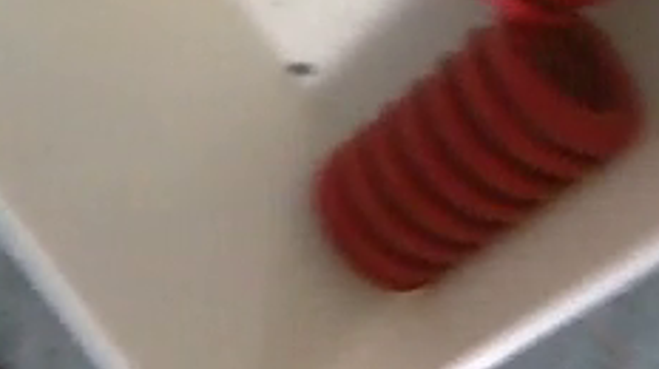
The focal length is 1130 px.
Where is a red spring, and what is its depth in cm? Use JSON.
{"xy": [532, 106], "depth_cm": 16.7}
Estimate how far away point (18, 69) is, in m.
0.183
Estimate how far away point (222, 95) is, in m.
0.211
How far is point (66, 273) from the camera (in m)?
0.173
